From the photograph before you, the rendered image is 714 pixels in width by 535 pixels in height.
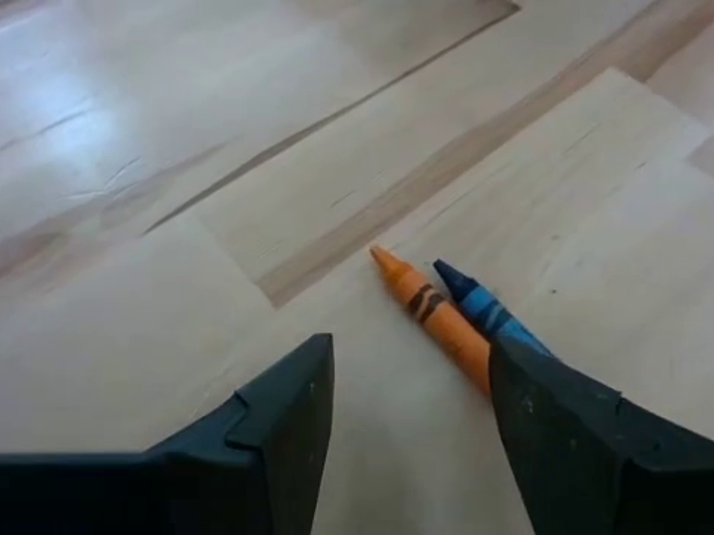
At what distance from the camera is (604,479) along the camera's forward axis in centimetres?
6.3

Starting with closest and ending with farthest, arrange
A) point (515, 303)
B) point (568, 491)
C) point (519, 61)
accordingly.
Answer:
point (568, 491) → point (515, 303) → point (519, 61)

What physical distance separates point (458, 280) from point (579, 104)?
0.089 m

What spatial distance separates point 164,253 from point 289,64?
8.4 centimetres

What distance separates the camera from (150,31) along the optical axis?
0.182 meters

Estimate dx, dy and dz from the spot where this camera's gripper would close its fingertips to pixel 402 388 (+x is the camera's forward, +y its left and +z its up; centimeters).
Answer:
(1.0, 0.2, -1.0)

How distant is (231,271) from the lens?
13.4 centimetres

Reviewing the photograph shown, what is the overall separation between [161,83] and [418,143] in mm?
92

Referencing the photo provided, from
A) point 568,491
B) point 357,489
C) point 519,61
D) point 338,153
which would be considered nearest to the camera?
point 568,491

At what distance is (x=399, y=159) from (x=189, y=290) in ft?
0.246

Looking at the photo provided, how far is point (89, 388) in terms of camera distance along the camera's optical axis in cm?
11.8

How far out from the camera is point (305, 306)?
129mm

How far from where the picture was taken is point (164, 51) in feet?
0.579

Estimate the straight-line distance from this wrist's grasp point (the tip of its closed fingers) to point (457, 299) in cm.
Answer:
2.5

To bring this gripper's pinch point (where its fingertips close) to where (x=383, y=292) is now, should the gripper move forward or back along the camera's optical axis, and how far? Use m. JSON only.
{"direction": "forward", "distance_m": 0.022}

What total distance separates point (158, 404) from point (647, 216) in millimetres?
149

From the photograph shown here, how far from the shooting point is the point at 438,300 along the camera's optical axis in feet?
0.407

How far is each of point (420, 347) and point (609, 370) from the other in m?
0.049

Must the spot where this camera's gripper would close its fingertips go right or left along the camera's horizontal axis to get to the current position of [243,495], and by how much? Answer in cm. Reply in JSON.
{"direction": "left", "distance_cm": 2.5}

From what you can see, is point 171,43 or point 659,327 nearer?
point 659,327

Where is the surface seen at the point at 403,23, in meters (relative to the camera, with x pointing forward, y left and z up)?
(0.187, -0.018, 0.095)

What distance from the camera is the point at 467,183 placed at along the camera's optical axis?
15.0 centimetres

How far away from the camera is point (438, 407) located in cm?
11.7

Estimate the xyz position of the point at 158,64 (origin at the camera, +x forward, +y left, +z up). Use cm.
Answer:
(17.3, 7.1, 7.2)

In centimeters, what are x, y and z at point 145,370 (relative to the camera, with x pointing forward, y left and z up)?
(12.0, 5.2, -2.6)

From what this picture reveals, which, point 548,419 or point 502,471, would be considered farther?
point 502,471

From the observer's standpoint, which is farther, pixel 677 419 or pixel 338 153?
pixel 338 153
